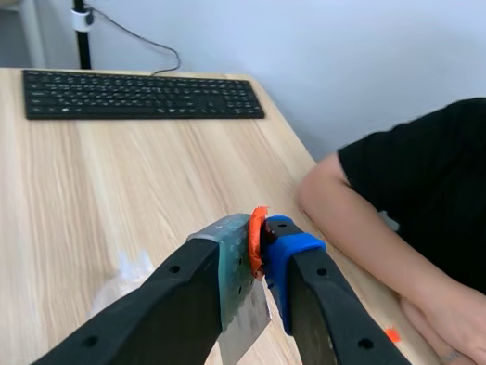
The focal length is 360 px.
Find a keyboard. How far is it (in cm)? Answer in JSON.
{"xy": [139, 92], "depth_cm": 65.7}
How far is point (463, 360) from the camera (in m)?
0.464
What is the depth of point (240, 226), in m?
0.117
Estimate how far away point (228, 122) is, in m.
0.704
